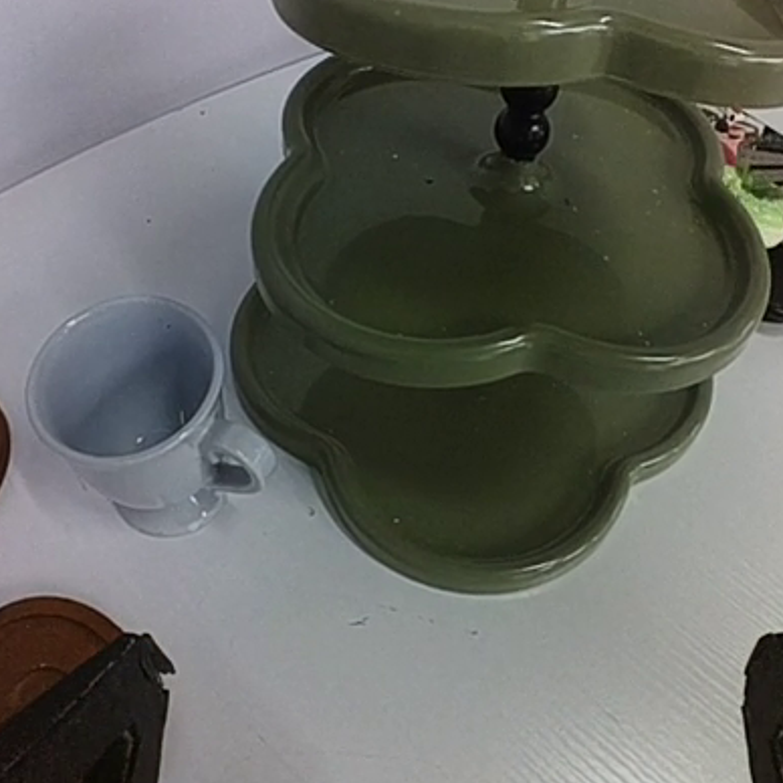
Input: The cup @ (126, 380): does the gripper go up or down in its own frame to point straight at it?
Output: Move the gripper down.
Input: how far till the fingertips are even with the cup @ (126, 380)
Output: About 201 millimeters along the axis.
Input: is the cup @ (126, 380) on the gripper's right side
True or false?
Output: False.
